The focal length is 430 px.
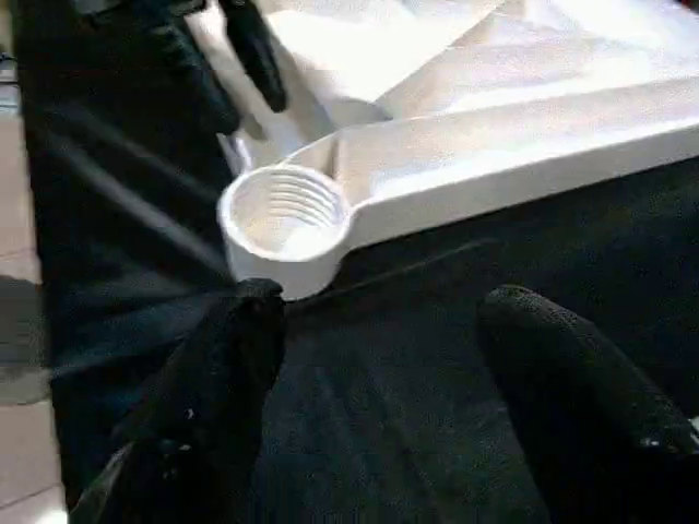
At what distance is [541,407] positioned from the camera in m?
0.080

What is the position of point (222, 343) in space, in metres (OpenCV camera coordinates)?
(-0.022, 0.013, 0.074)

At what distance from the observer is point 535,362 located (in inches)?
3.15

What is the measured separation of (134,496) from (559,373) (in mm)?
67

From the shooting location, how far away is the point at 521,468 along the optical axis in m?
0.173

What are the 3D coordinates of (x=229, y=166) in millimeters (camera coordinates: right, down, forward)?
(-71, -59, 252)

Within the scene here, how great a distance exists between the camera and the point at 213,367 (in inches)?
2.75

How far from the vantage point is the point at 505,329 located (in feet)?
0.290

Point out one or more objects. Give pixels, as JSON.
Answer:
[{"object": "socket", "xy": [286, 213]}]

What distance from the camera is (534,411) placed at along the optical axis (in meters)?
0.081

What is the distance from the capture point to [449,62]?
0.341m

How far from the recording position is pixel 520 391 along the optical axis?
0.085m
